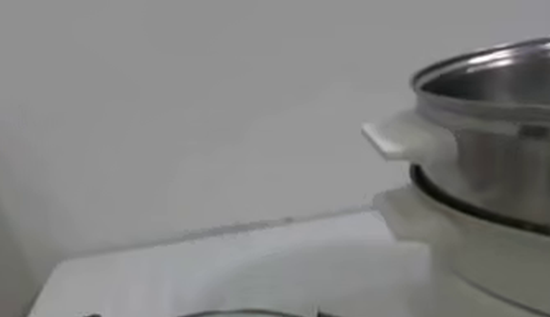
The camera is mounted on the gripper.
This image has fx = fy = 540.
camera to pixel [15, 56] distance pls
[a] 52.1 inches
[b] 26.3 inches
[b]
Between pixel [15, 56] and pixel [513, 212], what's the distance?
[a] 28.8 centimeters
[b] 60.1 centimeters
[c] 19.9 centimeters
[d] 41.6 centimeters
[b]
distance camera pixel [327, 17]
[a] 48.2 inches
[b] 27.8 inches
[b]
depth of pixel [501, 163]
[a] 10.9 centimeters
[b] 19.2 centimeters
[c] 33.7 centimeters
[c]
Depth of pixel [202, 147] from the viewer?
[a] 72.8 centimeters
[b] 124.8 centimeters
[a]
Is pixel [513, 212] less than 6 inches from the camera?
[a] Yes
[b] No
[b]
